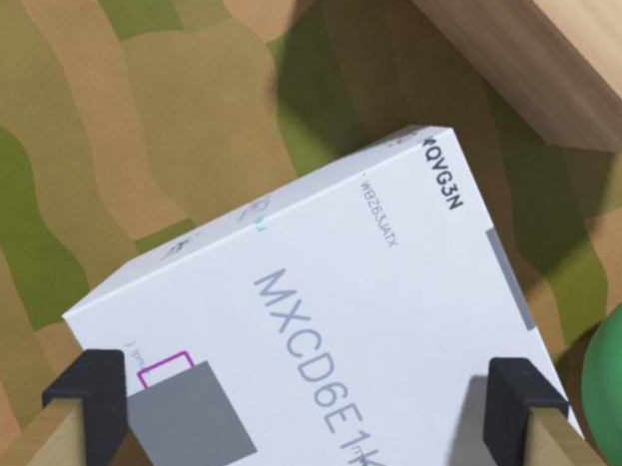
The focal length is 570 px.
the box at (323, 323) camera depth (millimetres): 128
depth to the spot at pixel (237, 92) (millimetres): 166
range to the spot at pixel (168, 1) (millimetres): 161
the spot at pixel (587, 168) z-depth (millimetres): 171
